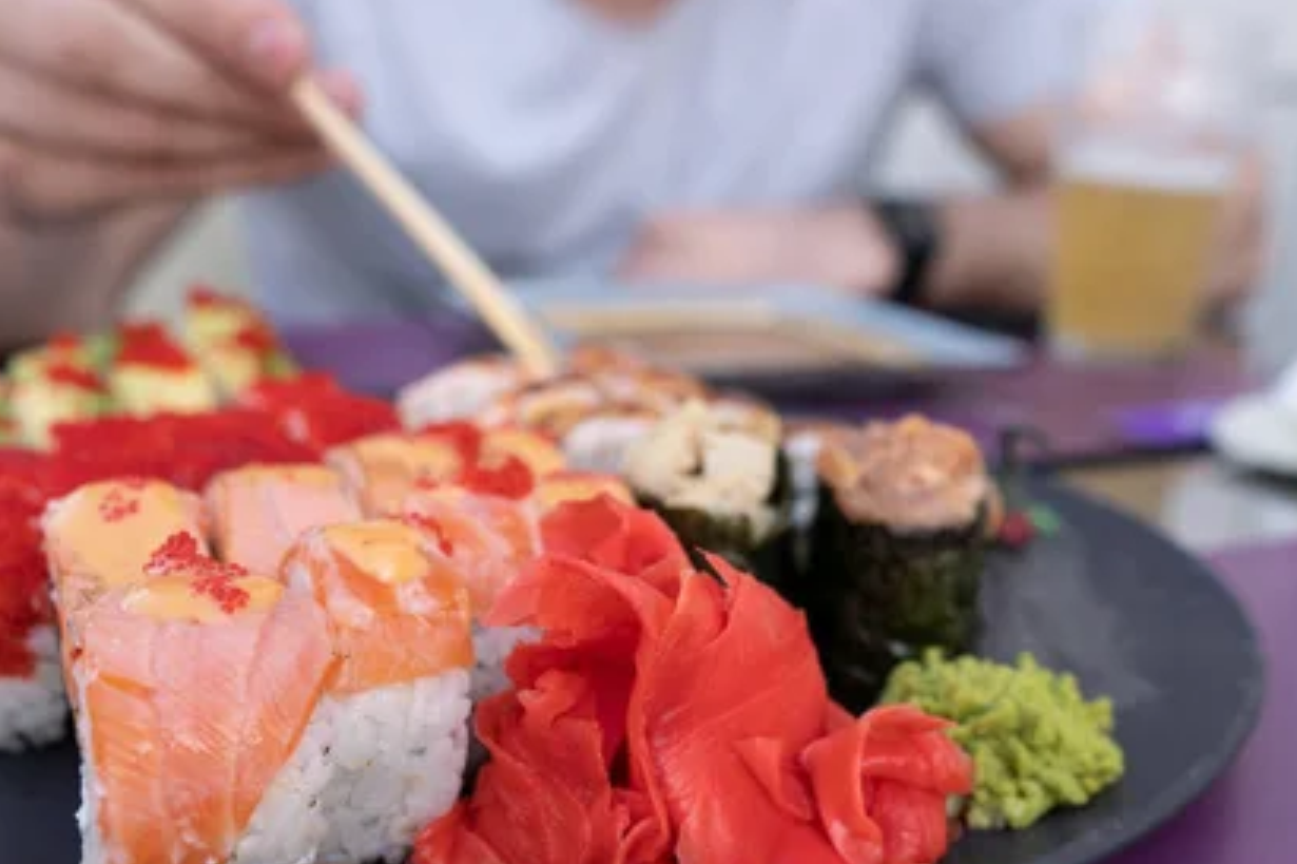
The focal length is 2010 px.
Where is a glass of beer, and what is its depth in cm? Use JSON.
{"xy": [1146, 185], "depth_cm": 76.9}
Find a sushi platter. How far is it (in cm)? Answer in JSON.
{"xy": [453, 672], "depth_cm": 37.6}
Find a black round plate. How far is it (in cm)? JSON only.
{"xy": [20, 808], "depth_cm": 38.3}
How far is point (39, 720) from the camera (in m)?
0.41
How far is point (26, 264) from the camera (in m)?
0.81
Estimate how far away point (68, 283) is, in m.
0.84
